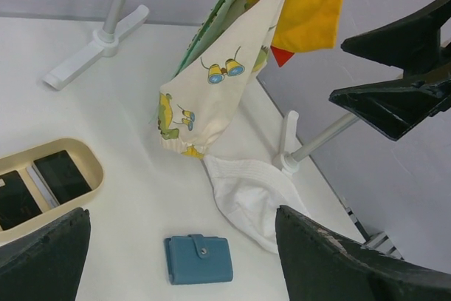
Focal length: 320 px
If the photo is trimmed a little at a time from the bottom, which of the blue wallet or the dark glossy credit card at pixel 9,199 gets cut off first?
the blue wallet
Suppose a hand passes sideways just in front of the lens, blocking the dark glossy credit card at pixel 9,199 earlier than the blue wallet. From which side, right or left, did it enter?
left
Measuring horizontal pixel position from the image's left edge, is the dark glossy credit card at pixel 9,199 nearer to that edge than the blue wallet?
yes
